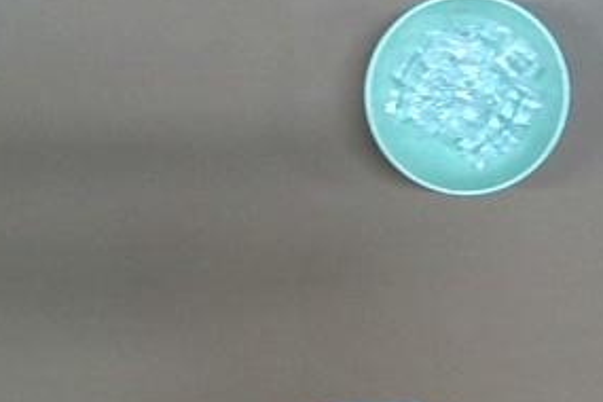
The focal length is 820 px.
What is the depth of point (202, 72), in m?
0.597
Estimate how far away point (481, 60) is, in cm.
56.6
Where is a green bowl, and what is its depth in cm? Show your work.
Location: (428, 159)
Opposite edges: (364, 94), (570, 94)
Apparent size = 570 - 364 = 206 px
Actual size ≈ 13.8 cm
Distance from the camera = focal length * actual size / apparent size = 820 * 13.8 / 206 = 54.9 cm
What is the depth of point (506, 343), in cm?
62.7
